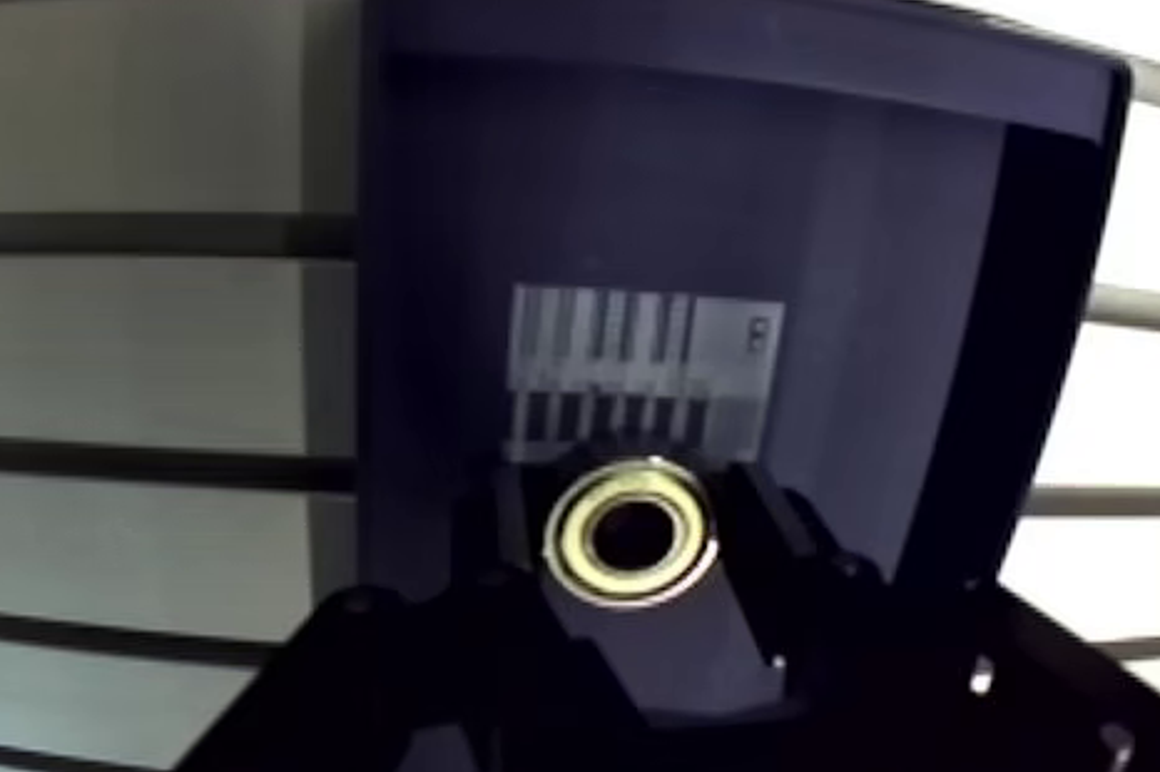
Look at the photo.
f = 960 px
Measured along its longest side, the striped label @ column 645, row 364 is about 50mm.
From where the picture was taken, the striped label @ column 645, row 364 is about 174mm away.
